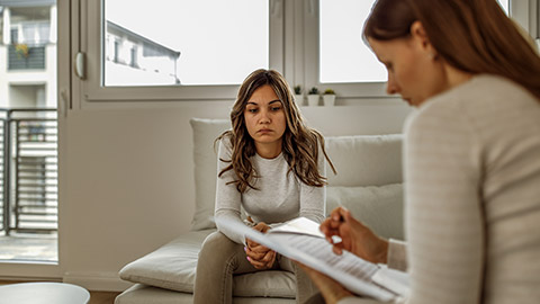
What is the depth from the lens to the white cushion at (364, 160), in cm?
191.9
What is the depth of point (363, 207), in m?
1.765
